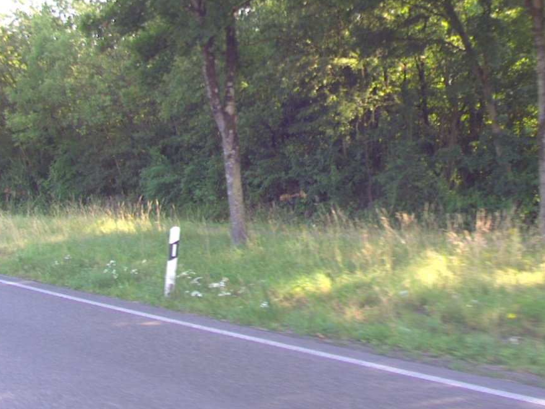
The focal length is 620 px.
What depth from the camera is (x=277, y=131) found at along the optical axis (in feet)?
76.4

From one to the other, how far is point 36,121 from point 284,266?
2313 centimetres

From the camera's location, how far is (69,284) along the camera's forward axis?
10524 millimetres

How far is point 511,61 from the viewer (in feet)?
57.0

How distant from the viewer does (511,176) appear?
17.3 metres

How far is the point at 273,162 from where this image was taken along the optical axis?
22.6 m

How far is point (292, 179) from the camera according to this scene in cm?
2264

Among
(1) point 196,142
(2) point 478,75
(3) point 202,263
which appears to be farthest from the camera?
(1) point 196,142

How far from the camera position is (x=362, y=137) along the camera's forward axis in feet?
67.5

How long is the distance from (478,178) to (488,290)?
14094 mm

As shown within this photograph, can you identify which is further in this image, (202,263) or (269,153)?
(269,153)

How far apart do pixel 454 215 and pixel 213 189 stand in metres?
10.1

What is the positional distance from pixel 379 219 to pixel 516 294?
11.7 metres

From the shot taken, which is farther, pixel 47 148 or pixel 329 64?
pixel 47 148

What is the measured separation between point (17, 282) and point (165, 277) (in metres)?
3.04

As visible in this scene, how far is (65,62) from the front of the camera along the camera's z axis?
30197 mm

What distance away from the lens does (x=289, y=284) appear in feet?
29.9

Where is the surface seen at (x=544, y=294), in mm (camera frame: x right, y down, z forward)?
(3208, 1032, 7161)

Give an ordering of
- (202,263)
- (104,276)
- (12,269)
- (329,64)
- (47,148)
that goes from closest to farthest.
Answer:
(104,276) → (202,263) → (12,269) → (329,64) → (47,148)

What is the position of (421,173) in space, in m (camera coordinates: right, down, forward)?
(4.73, -0.94, 19.30)

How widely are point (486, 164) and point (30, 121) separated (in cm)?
2049

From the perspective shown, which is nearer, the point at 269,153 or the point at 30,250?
the point at 30,250

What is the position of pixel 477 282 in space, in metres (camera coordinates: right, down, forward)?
(2.63, 0.97, 7.80)
